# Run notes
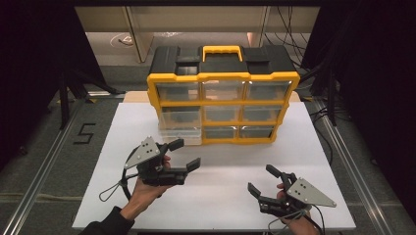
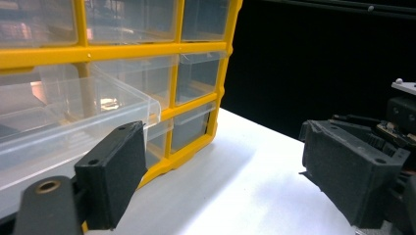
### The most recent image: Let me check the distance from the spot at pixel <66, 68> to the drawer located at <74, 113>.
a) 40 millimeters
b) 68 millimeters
a) 40 millimeters

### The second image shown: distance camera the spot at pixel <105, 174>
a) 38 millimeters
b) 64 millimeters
b) 64 millimeters

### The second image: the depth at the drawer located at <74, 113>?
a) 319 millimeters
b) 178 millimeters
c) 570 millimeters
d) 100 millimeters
b) 178 millimeters

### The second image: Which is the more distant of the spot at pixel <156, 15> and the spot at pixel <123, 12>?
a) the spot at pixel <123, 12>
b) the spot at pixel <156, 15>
b) the spot at pixel <156, 15>

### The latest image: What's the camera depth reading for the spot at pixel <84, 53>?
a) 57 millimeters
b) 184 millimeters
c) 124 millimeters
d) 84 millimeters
b) 184 millimeters

